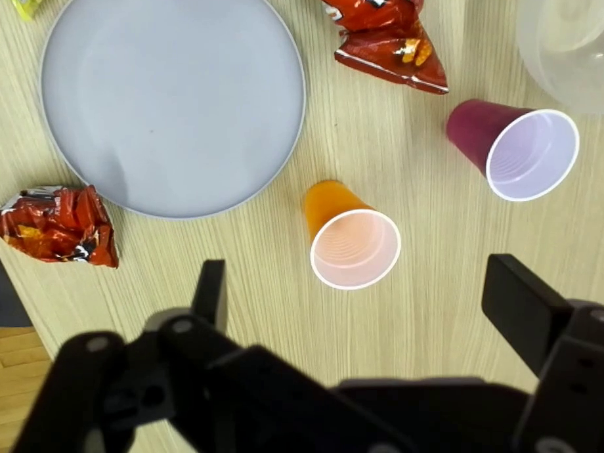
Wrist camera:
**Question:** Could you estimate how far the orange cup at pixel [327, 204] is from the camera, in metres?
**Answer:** 0.509

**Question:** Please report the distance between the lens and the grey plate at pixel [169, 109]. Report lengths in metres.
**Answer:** 0.497

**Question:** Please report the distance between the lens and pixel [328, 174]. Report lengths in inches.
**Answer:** 22.5

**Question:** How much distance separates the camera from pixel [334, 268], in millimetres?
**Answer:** 555

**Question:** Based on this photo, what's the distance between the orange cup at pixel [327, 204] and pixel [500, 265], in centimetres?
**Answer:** 35.7

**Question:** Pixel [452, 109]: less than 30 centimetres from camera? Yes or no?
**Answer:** No

